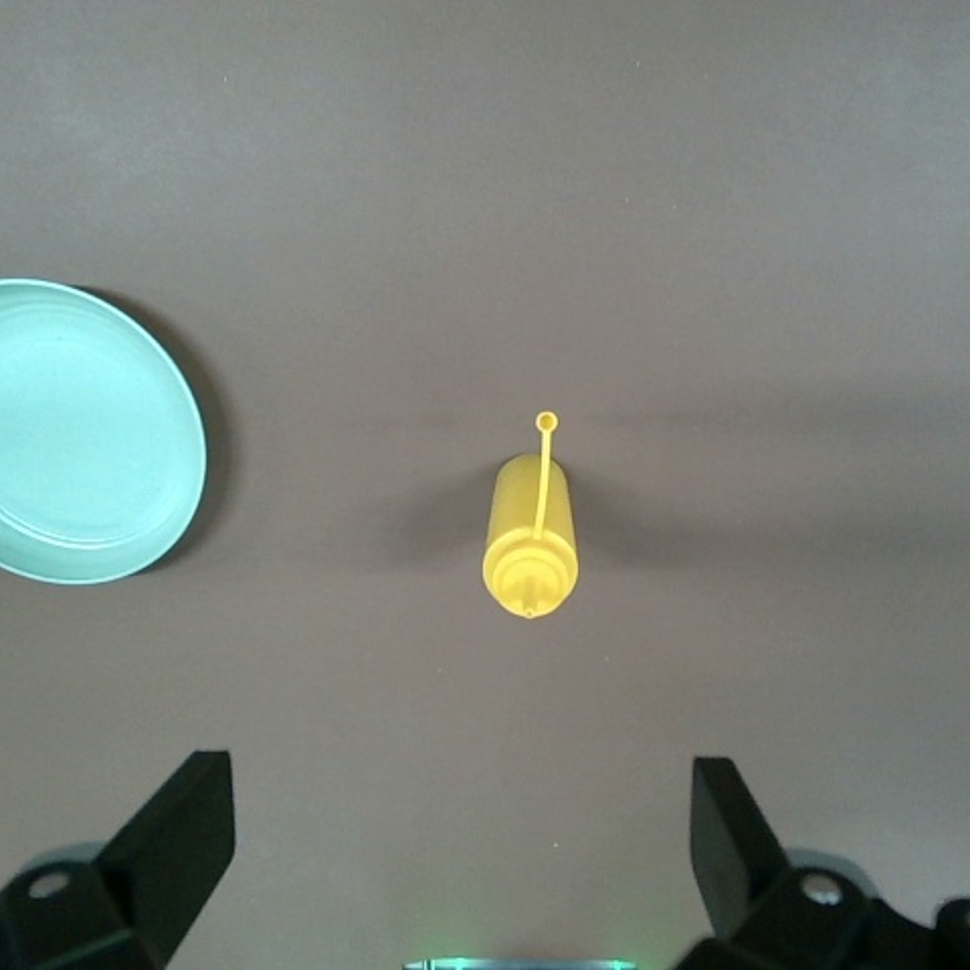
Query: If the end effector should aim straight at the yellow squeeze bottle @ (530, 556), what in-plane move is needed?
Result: right 1.8 cm and up 0.2 cm
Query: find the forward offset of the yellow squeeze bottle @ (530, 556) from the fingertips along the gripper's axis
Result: about 21.5 cm
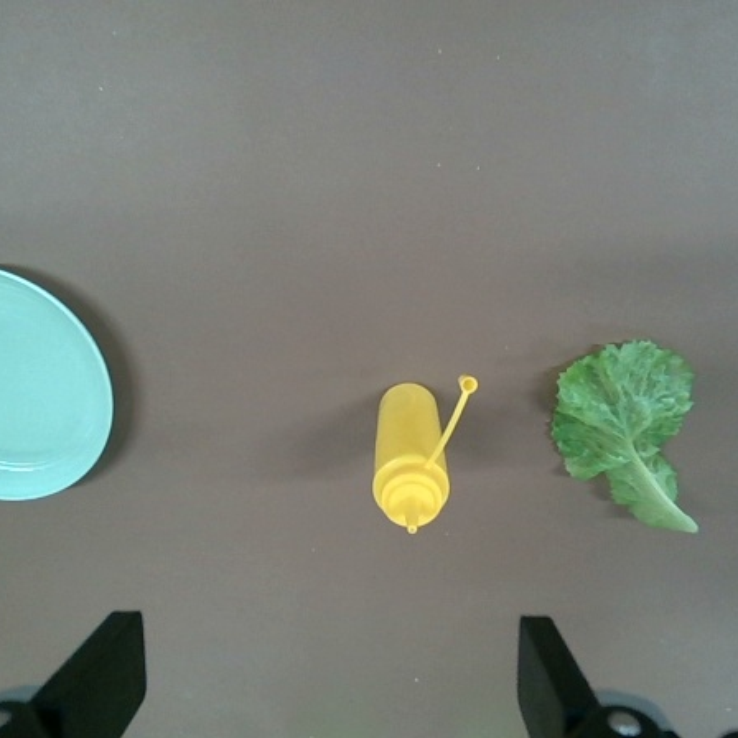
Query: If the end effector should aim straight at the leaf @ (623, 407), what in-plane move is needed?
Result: right 20.5 cm and up 1.3 cm
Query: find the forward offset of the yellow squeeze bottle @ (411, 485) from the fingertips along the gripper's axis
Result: about 21.7 cm
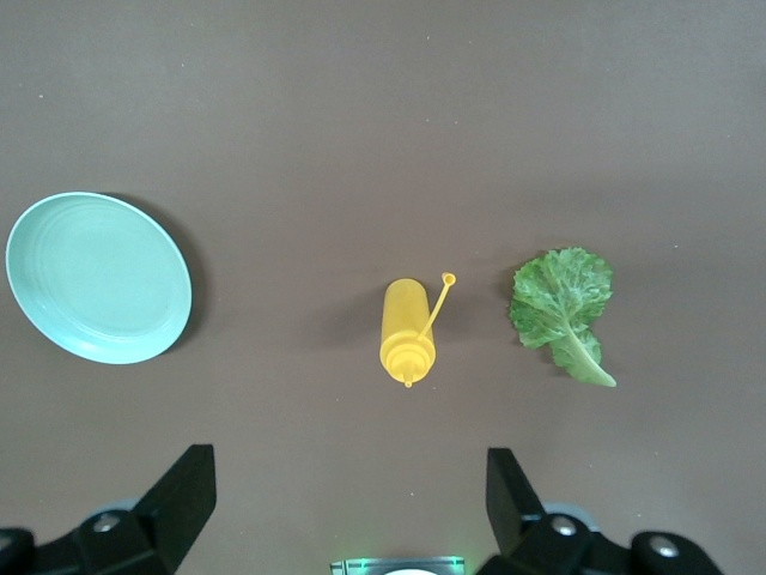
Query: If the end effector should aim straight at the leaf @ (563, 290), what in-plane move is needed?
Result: right 20.5 cm and up 2.0 cm
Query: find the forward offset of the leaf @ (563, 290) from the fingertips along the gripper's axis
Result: about 33.6 cm
